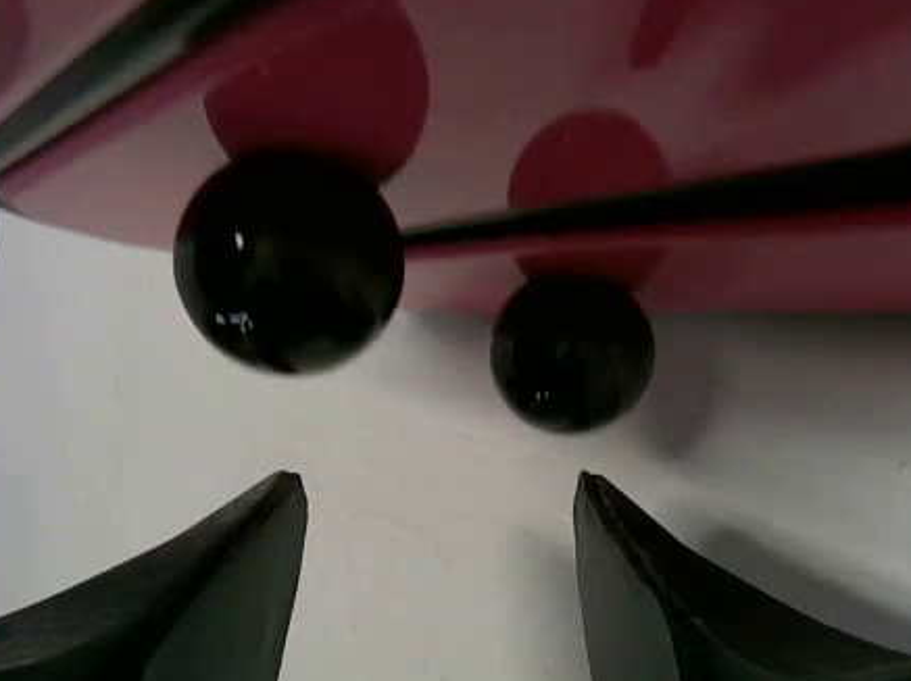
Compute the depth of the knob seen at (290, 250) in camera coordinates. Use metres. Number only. 0.099
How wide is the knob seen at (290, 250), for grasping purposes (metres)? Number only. 0.029
